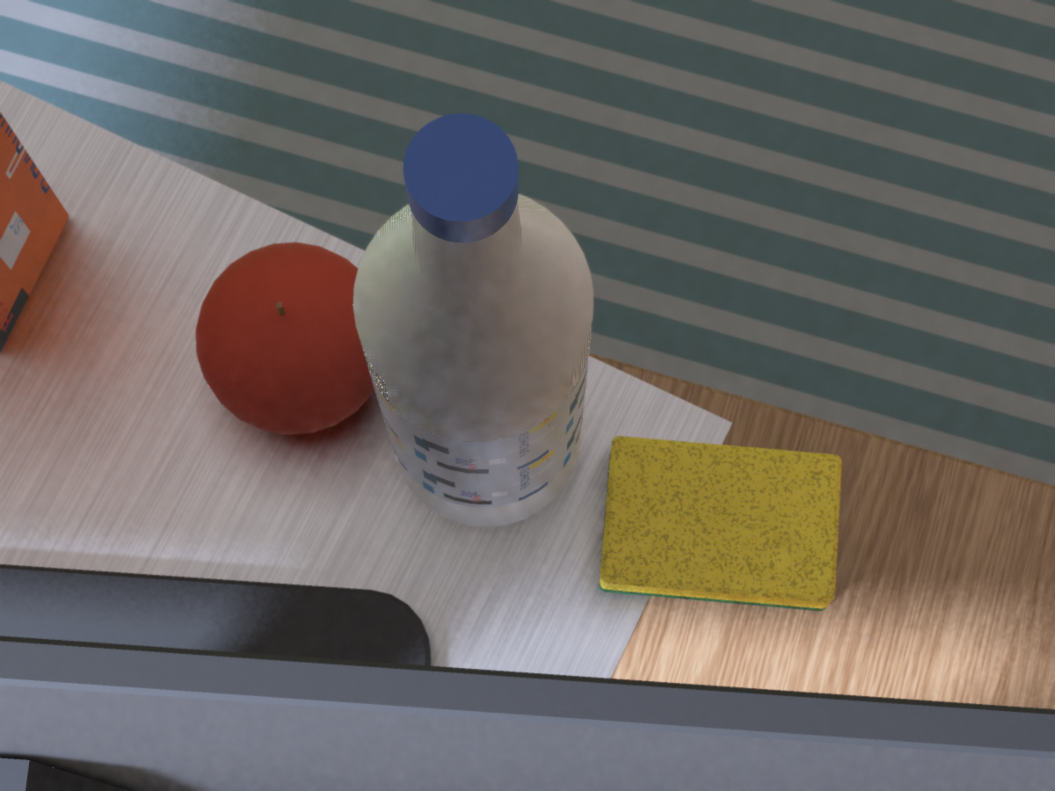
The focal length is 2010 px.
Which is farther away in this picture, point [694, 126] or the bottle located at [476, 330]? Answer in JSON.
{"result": "point [694, 126]"}
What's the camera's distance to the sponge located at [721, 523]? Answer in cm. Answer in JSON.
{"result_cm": 77.9}
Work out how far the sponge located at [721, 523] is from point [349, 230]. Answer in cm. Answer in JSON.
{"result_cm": 106.1}
